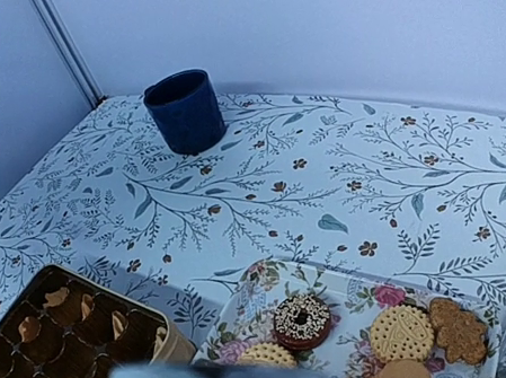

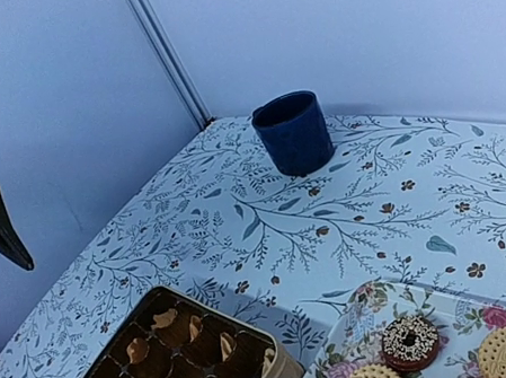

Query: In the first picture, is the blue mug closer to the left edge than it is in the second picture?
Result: yes
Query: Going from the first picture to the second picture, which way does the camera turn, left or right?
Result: left
